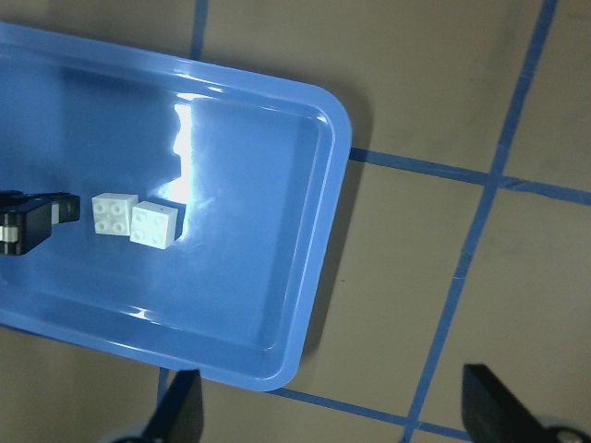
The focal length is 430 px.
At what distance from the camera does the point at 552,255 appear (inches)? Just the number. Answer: 13.4
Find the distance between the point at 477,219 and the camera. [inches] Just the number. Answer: 13.4
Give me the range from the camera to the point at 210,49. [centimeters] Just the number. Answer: 33.1
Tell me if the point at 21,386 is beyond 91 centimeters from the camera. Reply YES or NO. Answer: NO
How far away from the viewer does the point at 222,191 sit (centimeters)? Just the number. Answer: 36.2
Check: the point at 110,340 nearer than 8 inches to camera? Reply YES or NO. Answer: NO
